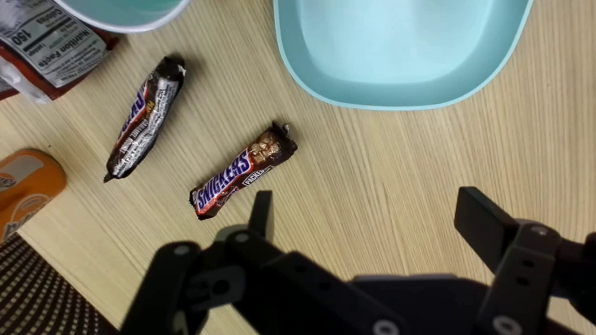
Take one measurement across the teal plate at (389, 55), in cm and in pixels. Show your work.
Physical size ≈ 17.6 cm
Edge pixels: (281, 55), (510, 55)
Size in pixels = 510 − 281 = 229 px
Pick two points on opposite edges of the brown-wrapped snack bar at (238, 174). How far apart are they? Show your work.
Physical size ≈ 12.1 cm
Edge pixels: (195, 211), (287, 134)
Size in pixels = √((287 − 195)² + (211 − 134)²) = 120 px
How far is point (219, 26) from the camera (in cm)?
28.5
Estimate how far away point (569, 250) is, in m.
0.110
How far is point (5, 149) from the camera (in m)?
0.343
